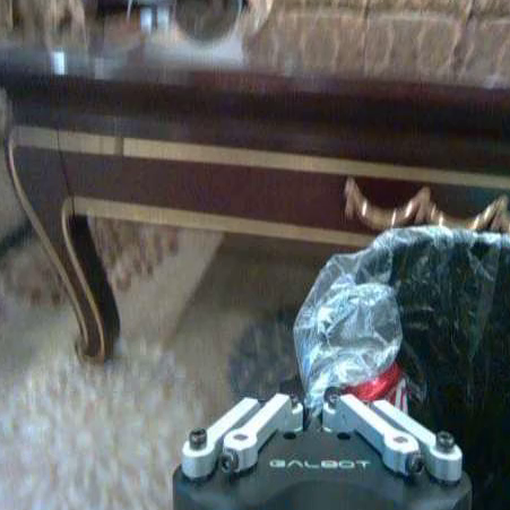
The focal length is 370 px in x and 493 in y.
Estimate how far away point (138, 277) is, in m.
1.113
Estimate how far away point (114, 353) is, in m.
0.905
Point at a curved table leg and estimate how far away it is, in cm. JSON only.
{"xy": [34, 167], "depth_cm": 68.8}
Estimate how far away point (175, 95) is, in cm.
55.4
